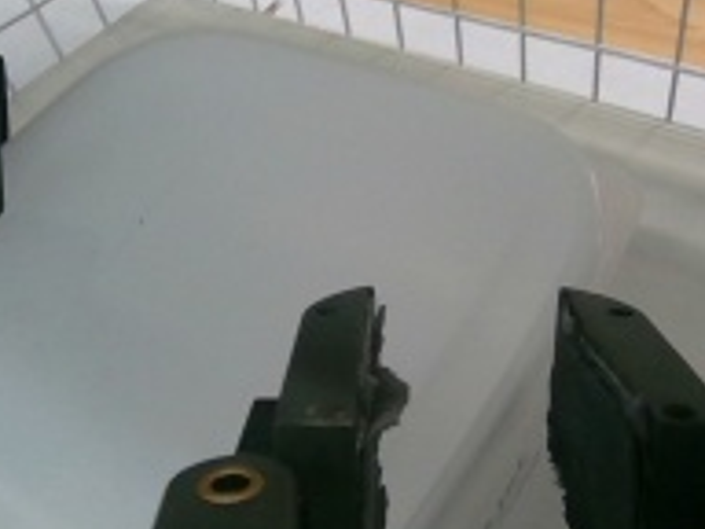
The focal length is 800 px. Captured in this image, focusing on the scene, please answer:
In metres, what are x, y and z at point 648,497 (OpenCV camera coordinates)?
(0.027, 0.021, 0.069)

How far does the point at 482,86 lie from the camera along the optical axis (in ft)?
0.88

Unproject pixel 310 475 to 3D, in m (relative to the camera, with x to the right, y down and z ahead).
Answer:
(-0.004, 0.019, 0.070)

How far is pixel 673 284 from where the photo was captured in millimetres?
197

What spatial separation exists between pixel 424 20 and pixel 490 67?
4.3 centimetres

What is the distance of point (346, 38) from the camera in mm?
304

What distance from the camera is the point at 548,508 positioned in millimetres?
164

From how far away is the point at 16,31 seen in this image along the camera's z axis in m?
0.38

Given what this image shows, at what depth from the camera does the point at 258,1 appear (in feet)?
1.19

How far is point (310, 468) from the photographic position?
7.0 cm

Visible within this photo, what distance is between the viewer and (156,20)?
344mm

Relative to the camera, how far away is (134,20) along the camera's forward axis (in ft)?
1.14

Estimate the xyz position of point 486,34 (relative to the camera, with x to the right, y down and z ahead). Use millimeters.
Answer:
(52, -87, 306)
